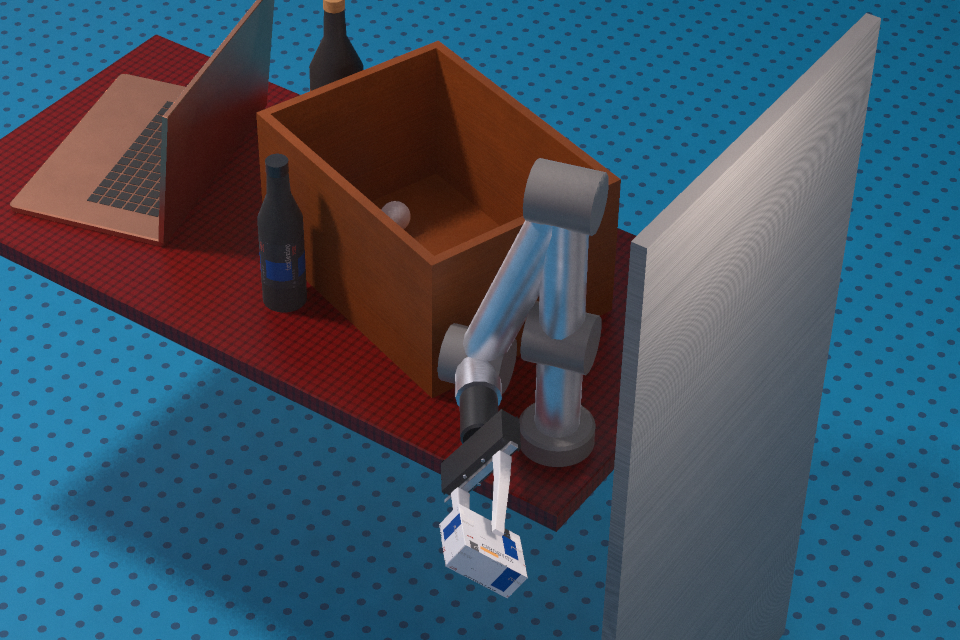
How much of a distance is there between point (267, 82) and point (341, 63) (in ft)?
0.882

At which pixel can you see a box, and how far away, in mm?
(482,551), 2388 mm

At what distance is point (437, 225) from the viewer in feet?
9.936

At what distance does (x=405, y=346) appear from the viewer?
9.065ft

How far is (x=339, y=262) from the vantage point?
111.30 inches

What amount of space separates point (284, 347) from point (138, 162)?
45.8cm

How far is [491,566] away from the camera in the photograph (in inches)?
94.35

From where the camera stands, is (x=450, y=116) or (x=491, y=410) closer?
(x=491, y=410)

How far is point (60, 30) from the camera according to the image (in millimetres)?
4589

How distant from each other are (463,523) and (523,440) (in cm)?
28.0

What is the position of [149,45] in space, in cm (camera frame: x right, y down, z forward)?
(-52.1, -43.2, 337.4)

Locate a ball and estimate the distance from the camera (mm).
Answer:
[397, 213], 2988 mm

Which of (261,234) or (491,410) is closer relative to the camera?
(491,410)

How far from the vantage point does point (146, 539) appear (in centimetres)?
345.4

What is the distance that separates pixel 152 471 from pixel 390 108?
904 mm

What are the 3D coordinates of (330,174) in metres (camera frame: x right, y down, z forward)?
(-0.192, -0.187, 2.754)

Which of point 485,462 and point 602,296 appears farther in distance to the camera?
point 602,296

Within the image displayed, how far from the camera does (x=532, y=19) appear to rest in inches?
182.89

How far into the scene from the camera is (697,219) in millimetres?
2338
